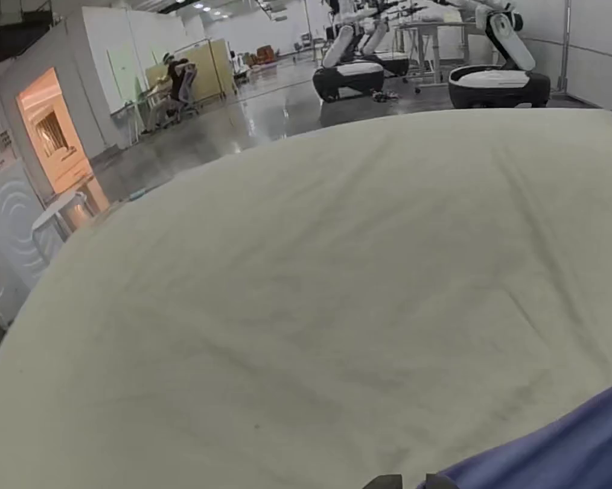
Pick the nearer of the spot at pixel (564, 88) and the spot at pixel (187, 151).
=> The spot at pixel (564, 88).
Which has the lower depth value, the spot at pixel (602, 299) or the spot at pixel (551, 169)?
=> The spot at pixel (602, 299).
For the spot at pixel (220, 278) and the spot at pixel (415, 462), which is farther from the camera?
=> The spot at pixel (220, 278).
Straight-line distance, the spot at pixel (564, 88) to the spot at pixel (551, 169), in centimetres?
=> 332.6 centimeters.
